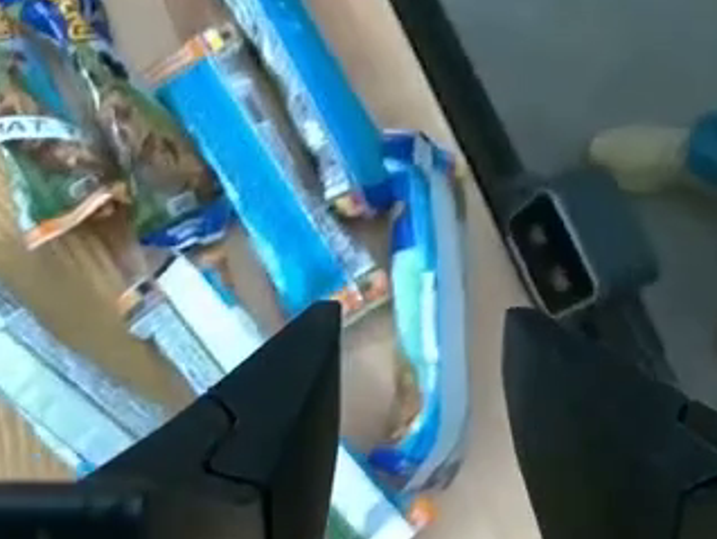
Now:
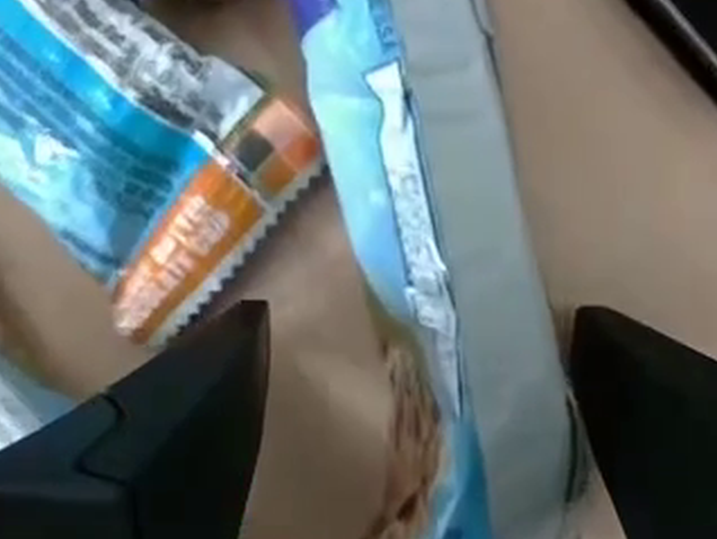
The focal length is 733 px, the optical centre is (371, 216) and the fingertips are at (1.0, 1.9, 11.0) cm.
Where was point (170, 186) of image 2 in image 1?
[329, 289]
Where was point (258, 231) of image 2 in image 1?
[358, 316]
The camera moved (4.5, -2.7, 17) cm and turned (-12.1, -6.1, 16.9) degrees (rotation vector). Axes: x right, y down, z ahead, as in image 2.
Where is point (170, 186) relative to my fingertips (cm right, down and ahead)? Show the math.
Same point in image 1: (329, 289)
Lens distortion: small
With the camera's turn undone = (329, 289) rotated by (12.1, 6.1, -16.9) degrees = (407, 133)
Parallax in x = 407 − 170 = 237 px
Pixels from centre = 407 − 371 = 36 px
Depth = (focal length × move right − pixels from centre × move ahead) ÷ parallax = (733 × 4.5 − 36 × 17) ÷ 237 = (3298.5 − 612) ÷ 237 = 2686.5 ÷ 237 = 11.3 cm
Right of the camera = (x − centre x) × depth ÷ focal length = (170 − 371) × 11.3 ÷ 733 = -3.1 cm
Down from the camera = (y − centre y) × depth ÷ focal length = (186 − 216) × 11.3 ÷ 733 = -0.5 cm
Offset = (right, down, depth) − fingertips = (-3.1, -0.5, 11.3) − (1.0, 1.9, 11.0) = (-4.1, -2.4, 0.3) cm
If I closed now, would that point be between the fingertips? no
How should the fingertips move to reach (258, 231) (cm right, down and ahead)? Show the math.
Same point in image 1: (358, 316)
Lens distortion: small
With the camera's turn undone = (358, 316) rotated by (12.1, 6.1, -16.9) degrees = (442, 151)
Parallax in x = 442 − 258 = 184 px
Pixels from centre = 442 − 371 = 71 px
Depth = (focal length × move right − pixels from centre × move ahead) ÷ parallax = (733 × 4.5 − 71 × 17) ÷ 184 = (3298.5 − 1207) ÷ 184 = 2091.5 ÷ 184 = 11.4 cm
Right of the camera = (x − centre x) × depth ÷ focal length = (258 − 371) × 11.4 ÷ 733 = -1.8 cm
Down from the camera = (y − centre y) × depth ÷ focal length = (231 − 216) × 11.4 ÷ 733 = 0.2 cm
Offset = (right, down, depth) − fingertips = (-1.8, 0.2, 11.4) − (1.0, 1.9, 11.0) = (-2.8, -1.7, 0.4) cm
If I closed now, would that point be between the fingertips? maybe
